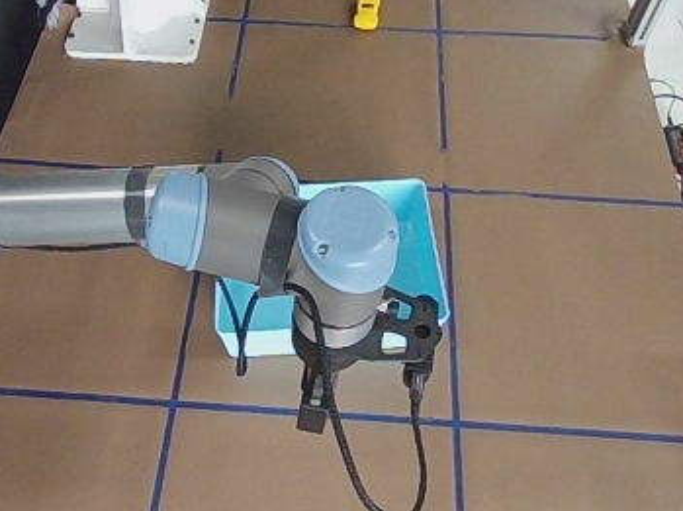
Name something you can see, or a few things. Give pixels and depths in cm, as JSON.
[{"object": "yellow beetle toy car", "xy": [368, 0], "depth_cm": 146.4}]
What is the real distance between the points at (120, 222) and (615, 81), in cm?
106.6
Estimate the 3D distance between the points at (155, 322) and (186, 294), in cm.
6.3
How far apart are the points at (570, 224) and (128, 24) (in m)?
0.895
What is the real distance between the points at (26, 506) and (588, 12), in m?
1.355
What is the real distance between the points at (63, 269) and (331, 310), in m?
0.708
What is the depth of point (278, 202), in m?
0.559
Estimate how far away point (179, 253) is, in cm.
56.0
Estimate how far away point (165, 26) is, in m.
1.443
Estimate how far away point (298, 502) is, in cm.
94.6
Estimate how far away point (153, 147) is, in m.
1.288
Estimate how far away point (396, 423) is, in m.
1.004
